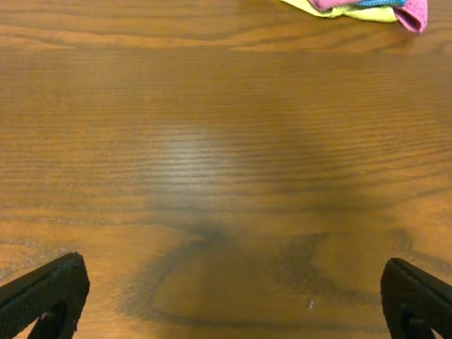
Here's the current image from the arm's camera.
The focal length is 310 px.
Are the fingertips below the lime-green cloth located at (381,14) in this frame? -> Yes
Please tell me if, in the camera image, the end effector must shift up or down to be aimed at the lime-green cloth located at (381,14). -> Up
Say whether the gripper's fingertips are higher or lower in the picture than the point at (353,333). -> Higher
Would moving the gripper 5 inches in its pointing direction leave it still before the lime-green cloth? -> Yes
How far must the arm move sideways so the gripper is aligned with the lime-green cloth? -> 6.2 inches to the right
